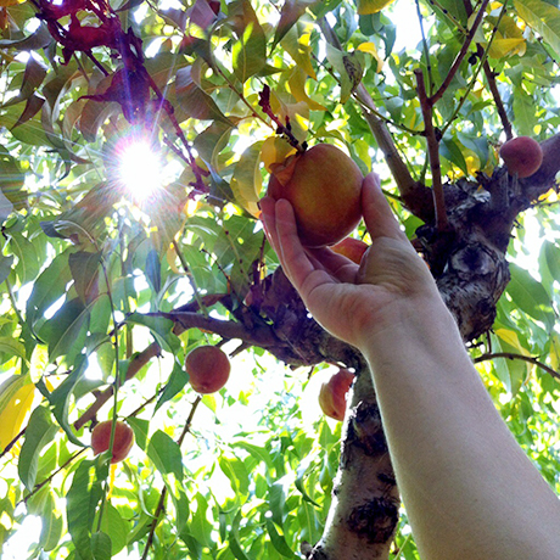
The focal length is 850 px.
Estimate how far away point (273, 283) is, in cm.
74.8
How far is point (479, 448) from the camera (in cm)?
45.8
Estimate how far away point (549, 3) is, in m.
0.650
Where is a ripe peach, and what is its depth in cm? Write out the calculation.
Position in the image: (320, 192)
Endpoints: (303, 152), (339, 240)
Apparent span = sqrt((339 - 303)^2 + (240 - 152)^2) = 95 px
Real span: about 7.0 cm
Depth = focal length * real span / apparent span = 850 * 7.0 / 95 = 62.6 cm
